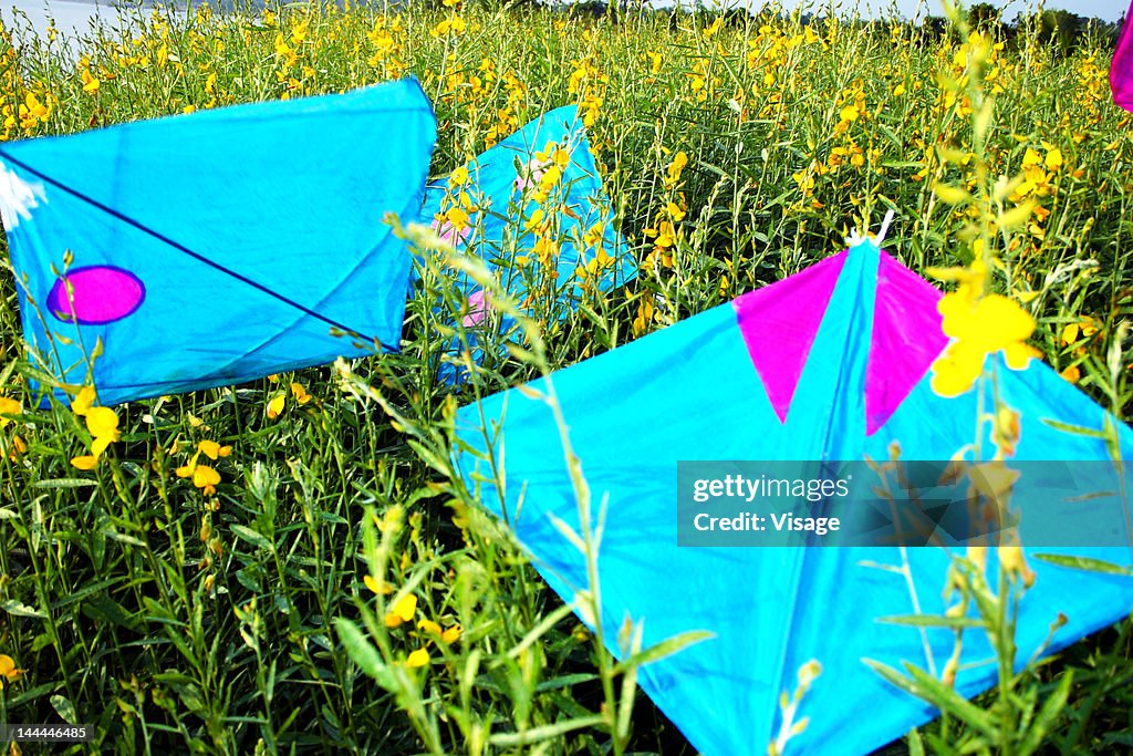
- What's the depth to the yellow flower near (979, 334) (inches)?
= 15.4
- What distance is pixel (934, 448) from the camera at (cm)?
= 56.2
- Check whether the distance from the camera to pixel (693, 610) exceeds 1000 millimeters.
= no
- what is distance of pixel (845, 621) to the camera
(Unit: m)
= 0.511
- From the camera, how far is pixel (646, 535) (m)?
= 0.556
